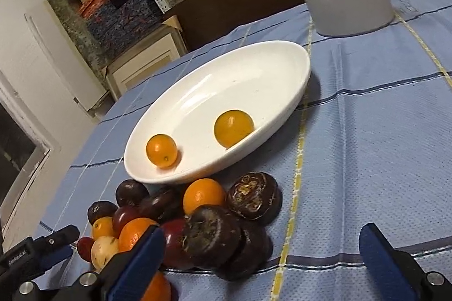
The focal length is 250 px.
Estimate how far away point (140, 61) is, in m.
1.239
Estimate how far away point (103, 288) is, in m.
0.060
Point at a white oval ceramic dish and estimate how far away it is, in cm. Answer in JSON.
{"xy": [260, 78], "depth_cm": 33.0}
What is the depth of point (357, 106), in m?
0.221
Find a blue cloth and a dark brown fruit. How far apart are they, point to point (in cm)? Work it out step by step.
Blue cloth: pixel (396, 156), depth: about 16.8 cm
Dark brown fruit: pixel (253, 196), depth: about 17.6 cm
Difference in the image plane: about 10.9 cm
Depth difference = 17.6 - 16.8 = 0.8 cm
Distance = sqrt(difference in the image plane^2 + depth difference^2) = sqrt(10.9^2 + 0.8^2) = 10.9 cm
